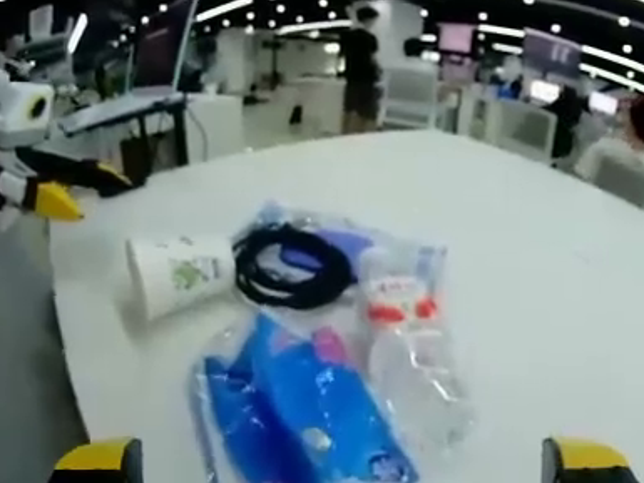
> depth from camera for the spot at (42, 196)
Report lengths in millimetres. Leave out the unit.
230
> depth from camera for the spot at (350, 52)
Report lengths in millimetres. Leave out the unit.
3394
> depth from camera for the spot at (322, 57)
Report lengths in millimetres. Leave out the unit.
4811
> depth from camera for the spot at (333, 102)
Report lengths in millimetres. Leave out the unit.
4370
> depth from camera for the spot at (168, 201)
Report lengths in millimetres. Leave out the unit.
517
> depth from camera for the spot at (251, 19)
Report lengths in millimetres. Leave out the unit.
4579
